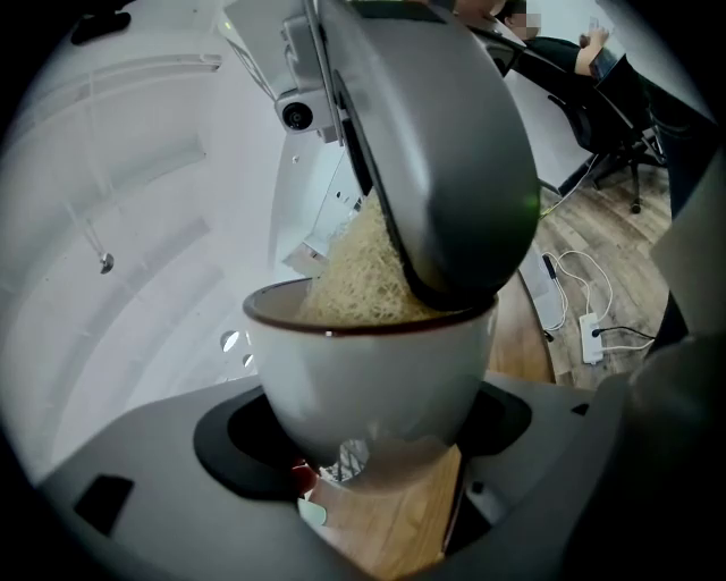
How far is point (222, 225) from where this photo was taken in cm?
231.4

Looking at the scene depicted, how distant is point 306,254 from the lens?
13.561 feet

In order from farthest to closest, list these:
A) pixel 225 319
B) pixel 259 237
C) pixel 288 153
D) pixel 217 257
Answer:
pixel 225 319 > pixel 217 257 > pixel 259 237 > pixel 288 153

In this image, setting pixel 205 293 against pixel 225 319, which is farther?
pixel 225 319

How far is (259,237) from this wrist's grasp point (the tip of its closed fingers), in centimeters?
287.3

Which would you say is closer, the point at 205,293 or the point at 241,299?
the point at 205,293

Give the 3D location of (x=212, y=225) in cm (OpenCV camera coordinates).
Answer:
(-275.8, -113.6, 238.6)

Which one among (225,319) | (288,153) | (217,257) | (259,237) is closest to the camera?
(288,153)

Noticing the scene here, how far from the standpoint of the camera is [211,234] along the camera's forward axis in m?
2.565

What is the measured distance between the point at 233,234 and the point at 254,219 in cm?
75.0

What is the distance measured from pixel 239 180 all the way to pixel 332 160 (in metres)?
2.182

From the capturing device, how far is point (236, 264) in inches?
117.48

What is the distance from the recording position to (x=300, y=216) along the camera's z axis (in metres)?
3.913

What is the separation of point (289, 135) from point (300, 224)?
294.8 centimetres

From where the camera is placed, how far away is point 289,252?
392.9cm

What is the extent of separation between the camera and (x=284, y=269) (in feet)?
11.899

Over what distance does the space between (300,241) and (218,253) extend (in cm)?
196.6

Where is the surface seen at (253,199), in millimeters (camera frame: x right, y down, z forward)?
(-1453, -1156, 1849)

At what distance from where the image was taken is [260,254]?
2.598m

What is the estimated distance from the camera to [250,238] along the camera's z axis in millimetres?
2387

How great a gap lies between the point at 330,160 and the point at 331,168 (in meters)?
0.175

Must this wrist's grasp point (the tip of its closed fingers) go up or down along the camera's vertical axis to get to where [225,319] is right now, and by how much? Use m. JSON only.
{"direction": "down", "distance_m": 0.791}

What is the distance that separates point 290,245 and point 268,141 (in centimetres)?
286.1

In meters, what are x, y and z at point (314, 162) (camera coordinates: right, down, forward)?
(-1.070, -2.647, 3.071)

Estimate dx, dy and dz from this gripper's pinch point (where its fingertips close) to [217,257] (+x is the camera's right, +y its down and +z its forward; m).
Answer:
(-3.186, -0.719, 2.865)
